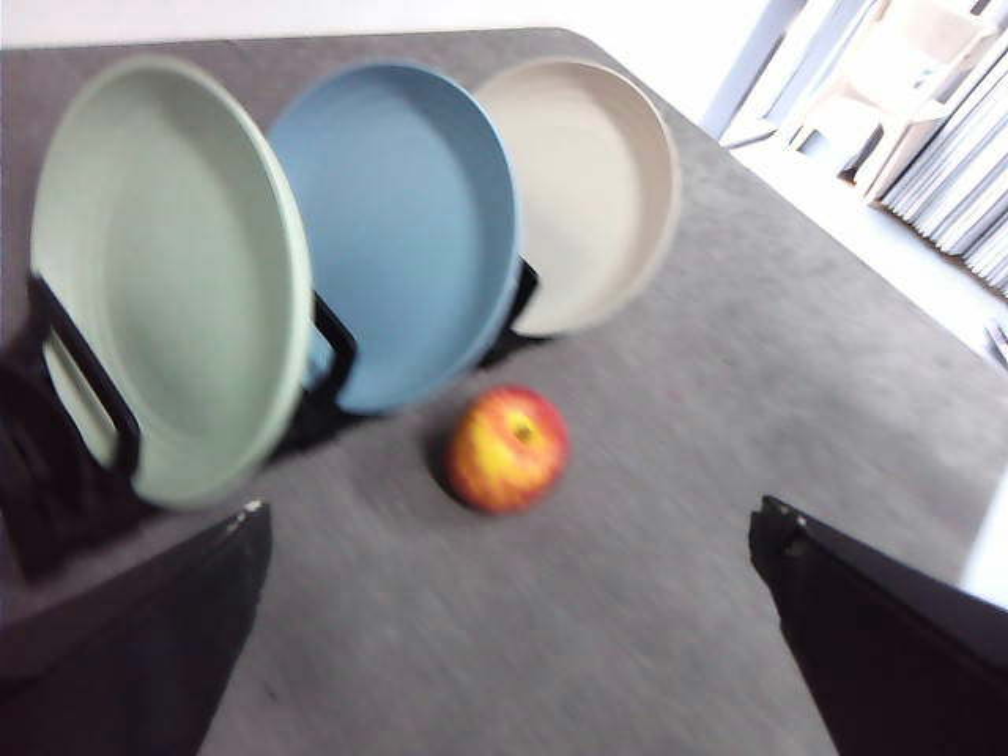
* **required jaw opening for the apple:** 7 cm
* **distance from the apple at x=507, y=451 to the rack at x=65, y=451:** 23 cm
